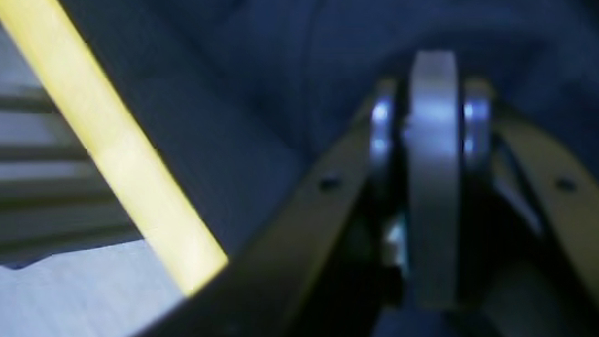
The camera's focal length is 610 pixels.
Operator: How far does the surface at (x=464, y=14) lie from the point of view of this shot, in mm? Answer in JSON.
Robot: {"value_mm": 177}
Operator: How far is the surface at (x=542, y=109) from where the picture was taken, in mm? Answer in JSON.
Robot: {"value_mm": 166}
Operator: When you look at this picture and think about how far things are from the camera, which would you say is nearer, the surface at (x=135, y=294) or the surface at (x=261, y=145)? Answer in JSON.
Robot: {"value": "surface at (x=261, y=145)"}
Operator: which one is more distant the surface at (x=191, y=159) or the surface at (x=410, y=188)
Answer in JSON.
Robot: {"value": "surface at (x=191, y=159)"}
